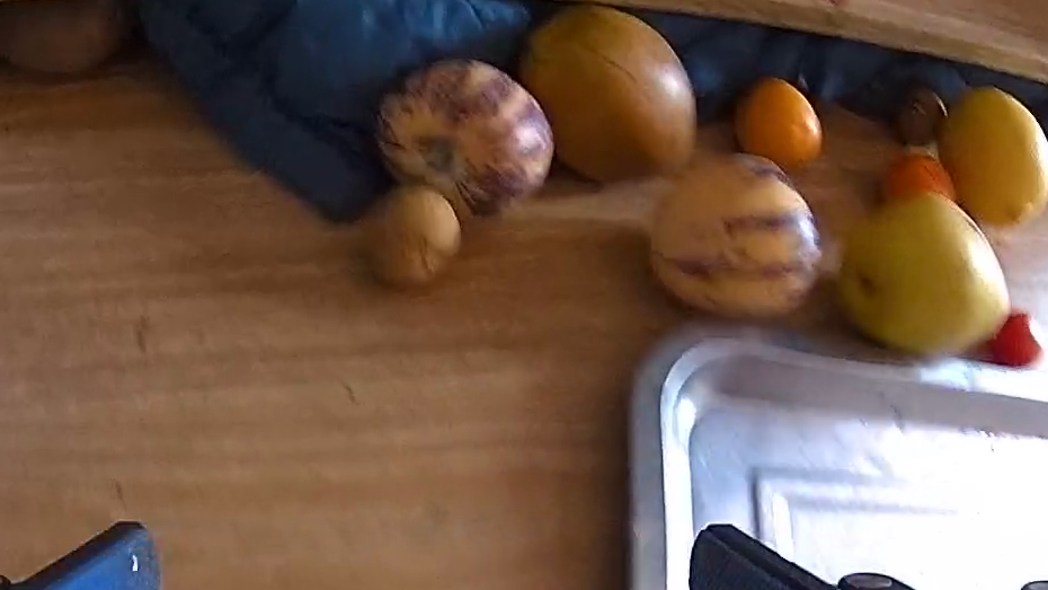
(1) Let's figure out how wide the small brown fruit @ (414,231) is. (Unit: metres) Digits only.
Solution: 0.027
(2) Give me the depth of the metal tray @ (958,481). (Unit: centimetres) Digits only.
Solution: 24.4
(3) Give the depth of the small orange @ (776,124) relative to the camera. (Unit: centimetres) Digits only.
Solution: 29.2
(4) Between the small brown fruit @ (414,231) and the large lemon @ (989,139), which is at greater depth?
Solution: large lemon
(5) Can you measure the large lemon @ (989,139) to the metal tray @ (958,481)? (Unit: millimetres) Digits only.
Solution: 150
